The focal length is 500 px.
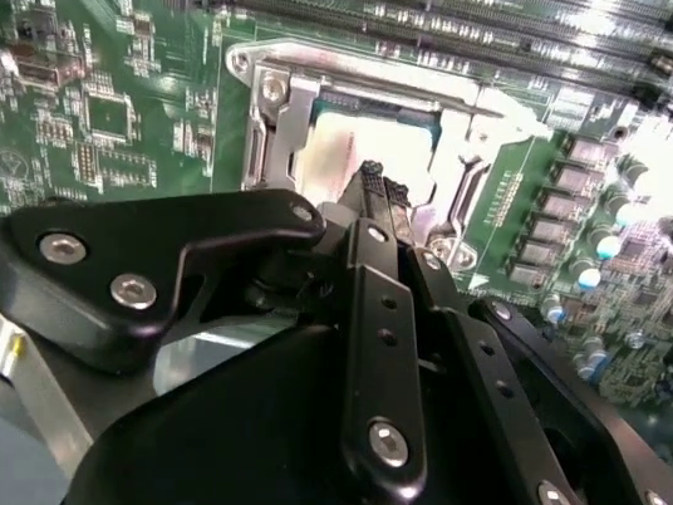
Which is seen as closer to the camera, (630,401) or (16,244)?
(16,244)

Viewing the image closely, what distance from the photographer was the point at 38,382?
6.9cm

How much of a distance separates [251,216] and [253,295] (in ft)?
0.057

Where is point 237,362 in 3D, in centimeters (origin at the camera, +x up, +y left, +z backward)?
(-1.6, 1.5, -7.5)

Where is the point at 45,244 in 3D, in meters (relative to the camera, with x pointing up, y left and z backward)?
(0.001, 0.042, -0.071)

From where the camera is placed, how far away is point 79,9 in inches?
6.04

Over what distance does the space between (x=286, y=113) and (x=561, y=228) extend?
0.104 m

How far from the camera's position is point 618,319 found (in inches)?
8.09

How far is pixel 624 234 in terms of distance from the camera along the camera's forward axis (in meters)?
0.182

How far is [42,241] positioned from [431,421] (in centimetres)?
6.5

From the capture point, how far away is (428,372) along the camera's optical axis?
3.64 inches

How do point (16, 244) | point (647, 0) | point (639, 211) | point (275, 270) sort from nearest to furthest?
point (16, 244) < point (275, 270) < point (647, 0) < point (639, 211)

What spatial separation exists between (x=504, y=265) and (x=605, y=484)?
0.118 meters

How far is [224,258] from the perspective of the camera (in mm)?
94

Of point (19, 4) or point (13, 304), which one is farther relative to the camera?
point (19, 4)

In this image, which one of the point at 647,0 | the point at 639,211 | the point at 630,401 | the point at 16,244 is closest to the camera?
the point at 16,244

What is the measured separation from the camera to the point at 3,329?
0.072m

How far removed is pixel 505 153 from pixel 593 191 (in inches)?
1.38

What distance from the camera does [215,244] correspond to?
90 millimetres

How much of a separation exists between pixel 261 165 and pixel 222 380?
114mm

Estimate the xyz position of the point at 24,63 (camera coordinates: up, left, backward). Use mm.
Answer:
(59, 97, -151)

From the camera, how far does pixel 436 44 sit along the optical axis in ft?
0.487

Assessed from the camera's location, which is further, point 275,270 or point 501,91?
point 501,91
